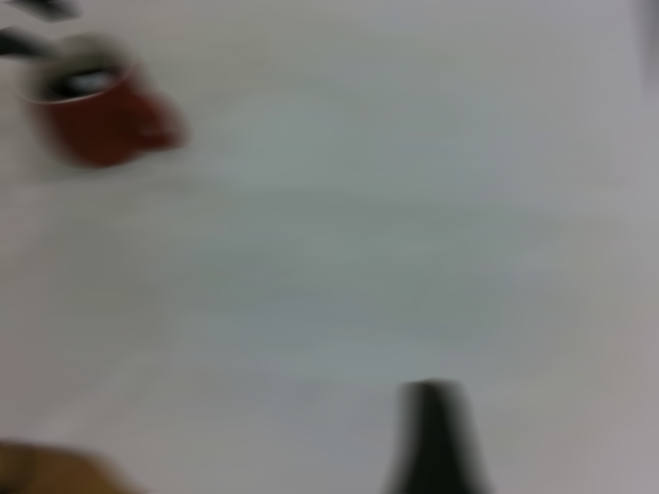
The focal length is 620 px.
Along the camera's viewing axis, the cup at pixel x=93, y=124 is 20.9 inches out.
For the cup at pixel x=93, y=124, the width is 3.9 inches.
